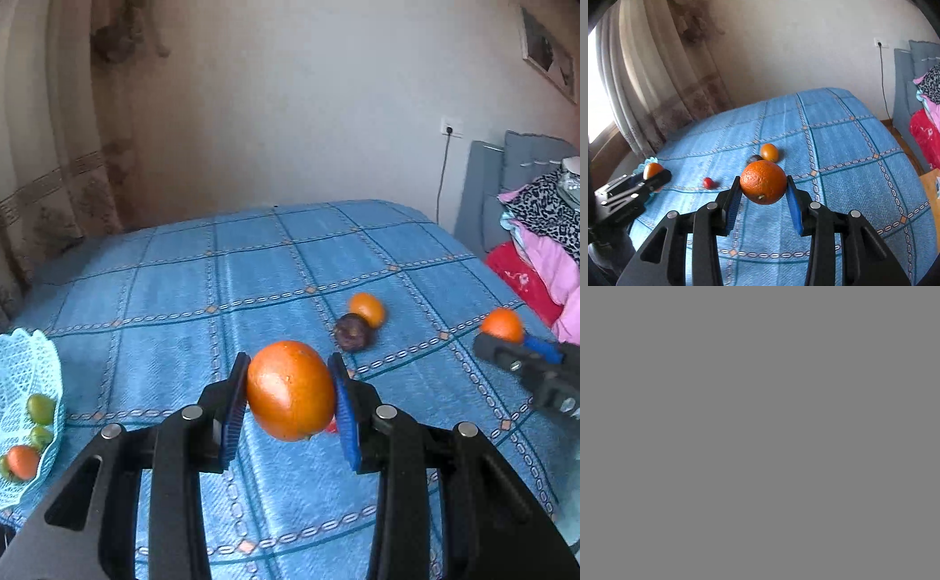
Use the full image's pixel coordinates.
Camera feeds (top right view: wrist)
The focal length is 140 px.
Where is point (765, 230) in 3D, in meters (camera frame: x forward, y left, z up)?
(0.171, -0.002, -0.127)

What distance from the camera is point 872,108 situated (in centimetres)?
103.4

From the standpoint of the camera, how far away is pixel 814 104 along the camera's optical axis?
1.295 ft

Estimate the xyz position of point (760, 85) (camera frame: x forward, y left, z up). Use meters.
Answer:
(1.115, 0.032, 0.496)

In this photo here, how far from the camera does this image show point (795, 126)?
0.336 m

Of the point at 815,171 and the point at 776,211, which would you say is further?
the point at 815,171

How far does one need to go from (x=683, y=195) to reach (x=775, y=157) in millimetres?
235

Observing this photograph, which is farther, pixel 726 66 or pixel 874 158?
pixel 726 66

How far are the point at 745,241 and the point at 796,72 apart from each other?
1147mm

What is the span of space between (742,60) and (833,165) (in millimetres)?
1104

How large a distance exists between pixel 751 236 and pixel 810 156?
0.175m

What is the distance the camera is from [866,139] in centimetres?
22.4

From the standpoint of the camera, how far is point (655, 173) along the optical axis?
0.455 ft

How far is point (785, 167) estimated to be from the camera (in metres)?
0.250

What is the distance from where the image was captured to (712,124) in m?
0.532

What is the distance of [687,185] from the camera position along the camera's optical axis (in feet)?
0.980

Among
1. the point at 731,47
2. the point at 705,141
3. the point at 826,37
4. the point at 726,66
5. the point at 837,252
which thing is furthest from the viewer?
the point at 726,66

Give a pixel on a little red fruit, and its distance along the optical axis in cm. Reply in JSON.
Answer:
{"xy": [708, 182], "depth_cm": 25.9}
